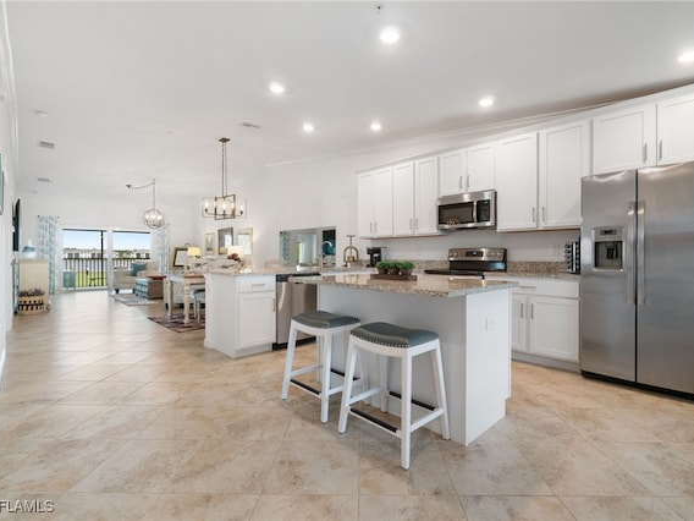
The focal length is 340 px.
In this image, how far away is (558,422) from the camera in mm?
2200

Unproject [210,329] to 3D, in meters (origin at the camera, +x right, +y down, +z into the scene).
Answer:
(-1.57, 0.80, 4.06)

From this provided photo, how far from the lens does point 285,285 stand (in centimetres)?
399

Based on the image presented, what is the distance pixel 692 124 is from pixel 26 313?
957 cm

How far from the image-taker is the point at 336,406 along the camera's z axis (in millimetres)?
2469

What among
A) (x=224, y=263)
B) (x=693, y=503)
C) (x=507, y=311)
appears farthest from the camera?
(x=224, y=263)

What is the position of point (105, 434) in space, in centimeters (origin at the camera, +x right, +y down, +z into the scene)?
(-145, 105, 214)

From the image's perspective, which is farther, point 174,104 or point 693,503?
point 174,104

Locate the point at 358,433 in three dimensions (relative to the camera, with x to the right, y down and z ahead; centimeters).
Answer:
(7, 105, 209)

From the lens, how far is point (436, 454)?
186cm

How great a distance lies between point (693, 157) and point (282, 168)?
6.08 metres

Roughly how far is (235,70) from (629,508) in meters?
3.93

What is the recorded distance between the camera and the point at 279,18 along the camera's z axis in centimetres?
242

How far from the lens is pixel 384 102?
3709mm

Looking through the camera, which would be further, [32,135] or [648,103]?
[32,135]

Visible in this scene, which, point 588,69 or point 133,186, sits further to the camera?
point 133,186

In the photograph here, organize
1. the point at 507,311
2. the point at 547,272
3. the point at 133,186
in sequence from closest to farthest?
1. the point at 507,311
2. the point at 547,272
3. the point at 133,186

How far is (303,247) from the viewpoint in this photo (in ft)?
21.3

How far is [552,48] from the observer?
8.55 feet

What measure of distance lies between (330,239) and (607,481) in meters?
4.83

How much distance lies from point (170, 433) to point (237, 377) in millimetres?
967

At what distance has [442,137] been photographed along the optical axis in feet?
15.3

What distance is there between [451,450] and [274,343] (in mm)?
2485
